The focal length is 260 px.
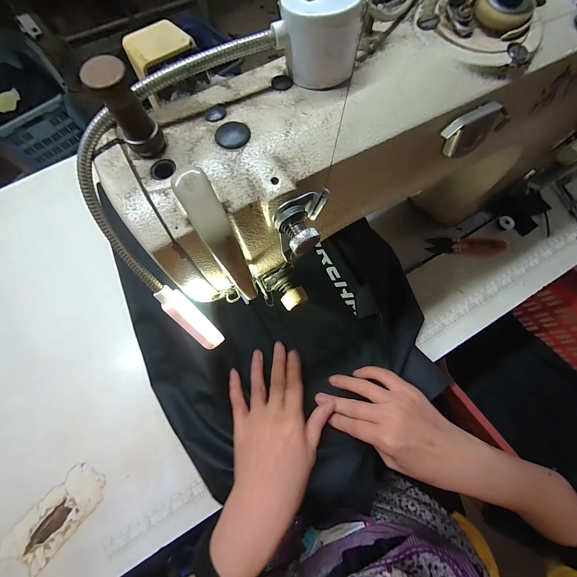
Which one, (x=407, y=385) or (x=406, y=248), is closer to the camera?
(x=407, y=385)

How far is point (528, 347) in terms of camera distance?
0.705 meters

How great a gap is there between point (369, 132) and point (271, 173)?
5.6 centimetres

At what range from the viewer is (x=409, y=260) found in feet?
1.210

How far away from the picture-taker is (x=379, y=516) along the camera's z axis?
14.65 inches

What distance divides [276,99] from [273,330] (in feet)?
0.822

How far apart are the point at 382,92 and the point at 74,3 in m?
2.715

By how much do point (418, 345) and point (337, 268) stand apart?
142mm

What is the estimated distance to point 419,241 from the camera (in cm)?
37.9

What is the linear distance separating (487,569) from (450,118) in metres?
0.557

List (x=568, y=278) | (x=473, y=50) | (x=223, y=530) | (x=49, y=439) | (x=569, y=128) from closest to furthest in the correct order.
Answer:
1. (x=473, y=50)
2. (x=223, y=530)
3. (x=569, y=128)
4. (x=49, y=439)
5. (x=568, y=278)

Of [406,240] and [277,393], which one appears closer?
[277,393]

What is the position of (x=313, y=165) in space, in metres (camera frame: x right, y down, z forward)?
(0.012, -0.059, 0.125)

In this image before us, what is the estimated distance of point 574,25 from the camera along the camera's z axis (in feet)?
0.486

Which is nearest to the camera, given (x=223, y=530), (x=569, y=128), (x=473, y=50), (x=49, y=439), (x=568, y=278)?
(x=473, y=50)

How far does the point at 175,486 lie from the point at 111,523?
72mm

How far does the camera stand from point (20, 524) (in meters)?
0.280

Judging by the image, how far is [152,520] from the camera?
11.02 inches

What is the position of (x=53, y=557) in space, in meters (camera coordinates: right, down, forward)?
(-0.246, 0.282, 0.274)

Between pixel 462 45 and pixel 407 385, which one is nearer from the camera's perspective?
pixel 462 45

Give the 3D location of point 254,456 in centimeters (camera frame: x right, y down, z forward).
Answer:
(-3.1, 15.5, 24.1)

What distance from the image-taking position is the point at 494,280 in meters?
0.355

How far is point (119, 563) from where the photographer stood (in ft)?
0.885
